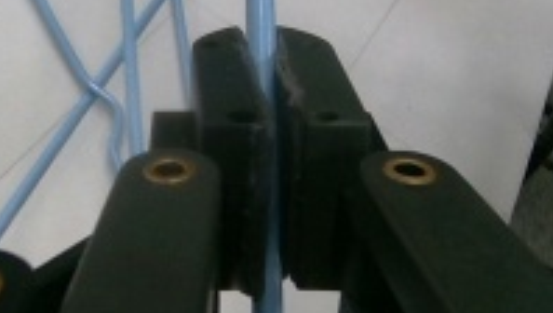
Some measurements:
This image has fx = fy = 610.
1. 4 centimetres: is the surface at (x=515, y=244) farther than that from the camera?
Yep
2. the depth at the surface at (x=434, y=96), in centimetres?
Roughly 34.6 centimetres
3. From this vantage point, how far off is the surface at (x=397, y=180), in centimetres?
Roughly 8.1 centimetres
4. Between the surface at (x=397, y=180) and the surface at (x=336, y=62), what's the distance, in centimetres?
Roughly 3.2 centimetres
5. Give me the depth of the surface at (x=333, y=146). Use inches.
Roughly 3.5 inches
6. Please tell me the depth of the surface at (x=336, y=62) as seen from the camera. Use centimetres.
Roughly 10.6 centimetres
